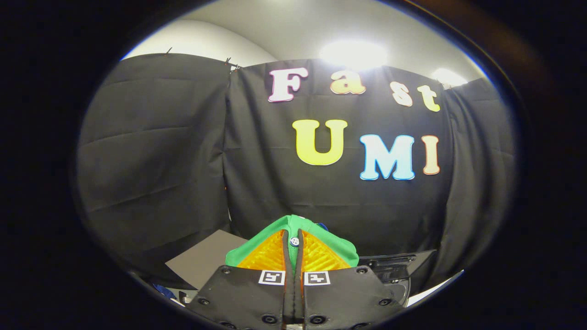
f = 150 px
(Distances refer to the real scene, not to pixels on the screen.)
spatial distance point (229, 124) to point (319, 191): 75.8 cm
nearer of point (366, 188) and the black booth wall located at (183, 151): The black booth wall located at (183, 151)
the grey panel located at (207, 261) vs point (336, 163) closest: The grey panel located at (207, 261)
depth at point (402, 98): 71.4 cm
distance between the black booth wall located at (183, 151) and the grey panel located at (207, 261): 65.1 cm
